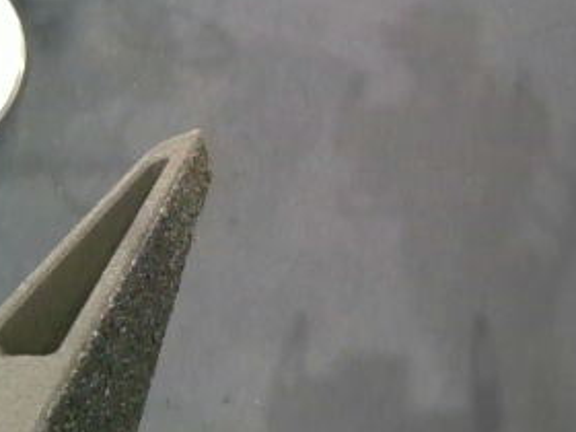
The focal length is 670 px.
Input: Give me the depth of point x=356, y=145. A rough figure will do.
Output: 41 cm
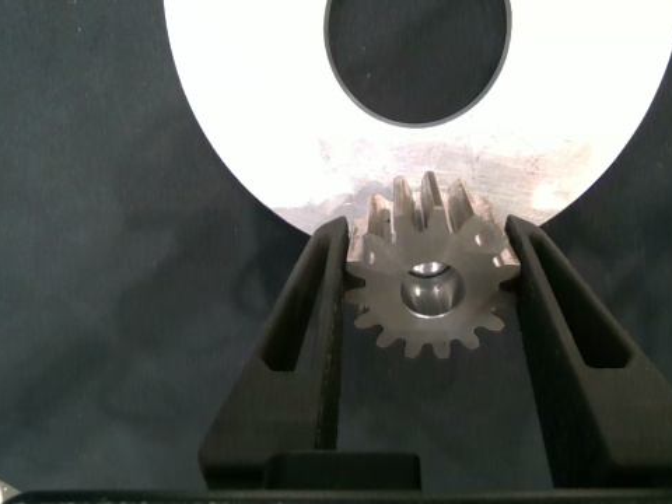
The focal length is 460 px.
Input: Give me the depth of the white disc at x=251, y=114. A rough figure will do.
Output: 14 cm
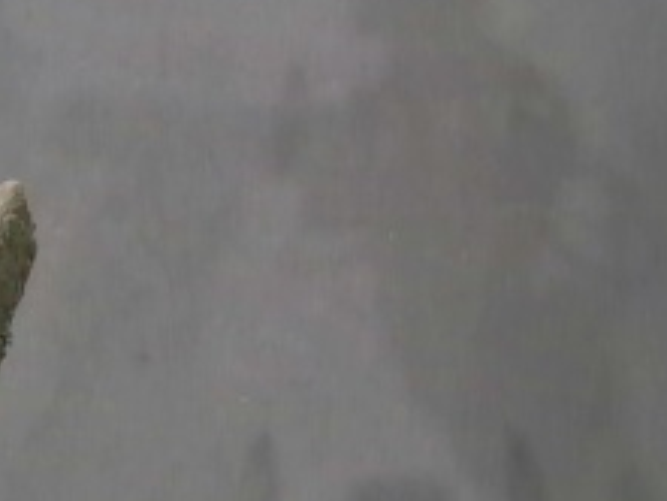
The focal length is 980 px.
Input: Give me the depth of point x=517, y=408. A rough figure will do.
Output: 42 cm
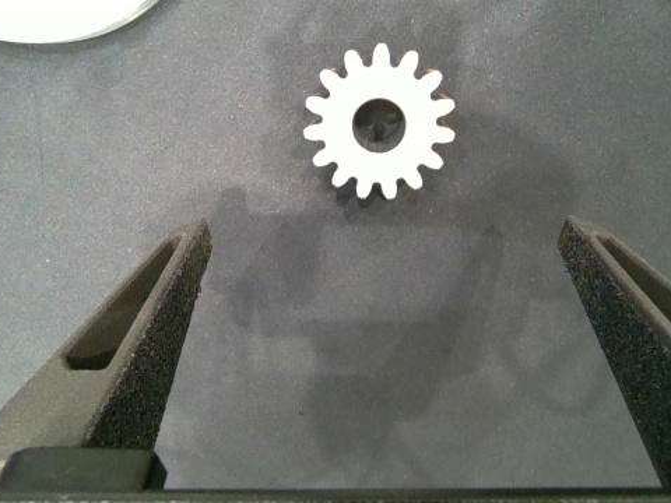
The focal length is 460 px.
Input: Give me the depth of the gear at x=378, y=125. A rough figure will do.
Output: 15 cm
